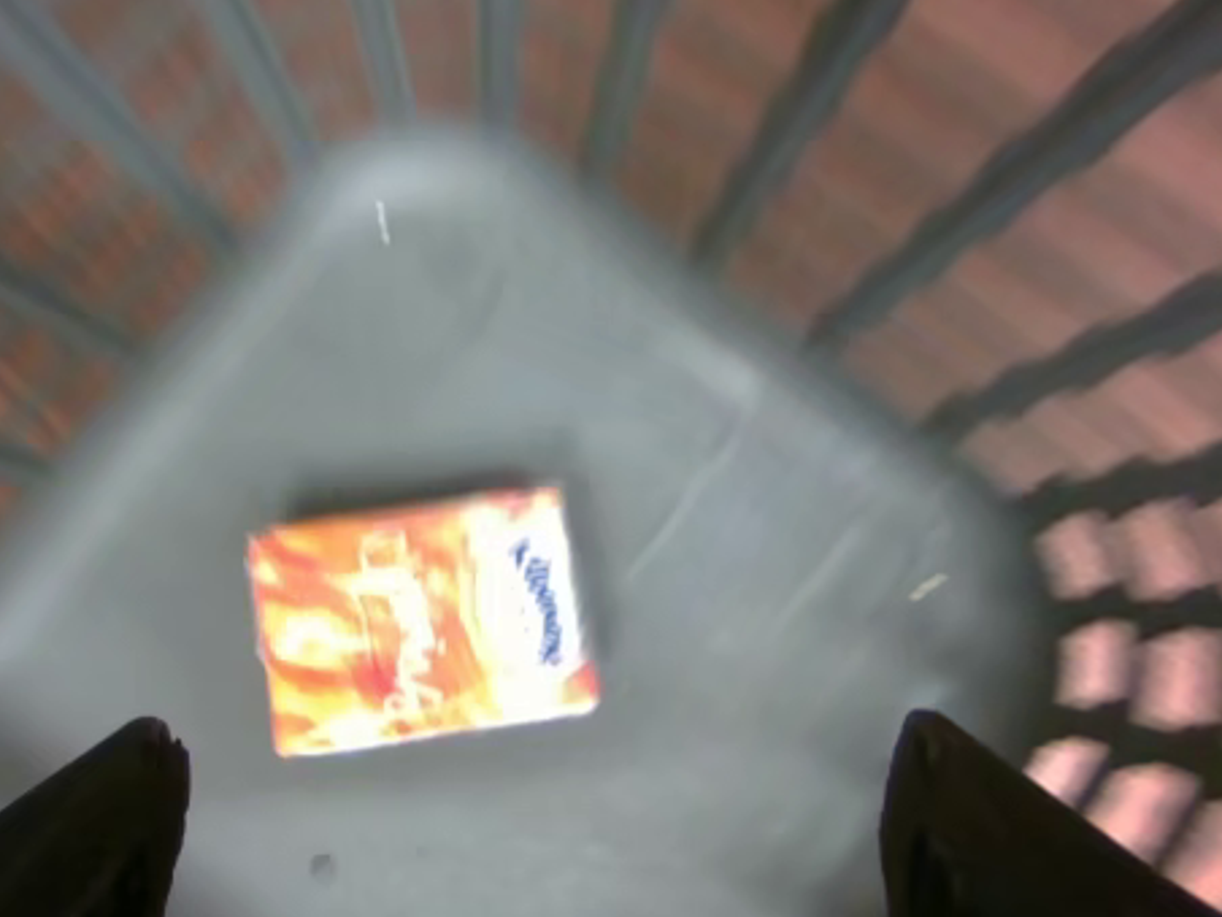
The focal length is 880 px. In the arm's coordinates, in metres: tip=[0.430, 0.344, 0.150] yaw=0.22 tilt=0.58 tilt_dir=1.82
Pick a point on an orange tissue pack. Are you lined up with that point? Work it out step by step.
Orange tissue pack: pixel (423, 639)
Where the gripper would land: (507, 657)
Error right in the image ≈ -0.021 m
Error up in the image ≈ 0.004 m
Image right, in the arm's axes = (cos(yaw), sin(yaw)) = (cos(0.22), sin(0.22)) = (0.976, 0.218)
Image up, in the arm's axes = (-sin(yaw), cos(yaw)) = (-0.218, 0.976)
Move = error right × image right + error up × image up = -0.021 × (0.976, 0.218) + 0.004 × (-0.218, 0.976) = (-0.021, -0.001) m
Goal = tip + move = (0.430, 0.344) + (-0.021, -0.001) = (0.409, 0.343) m
Length of the move = √((-0.021)² + (-0.001)²) = 0.021 m
Lined up (within 0.02 m)? 0.021 ≥ 0.02, so no
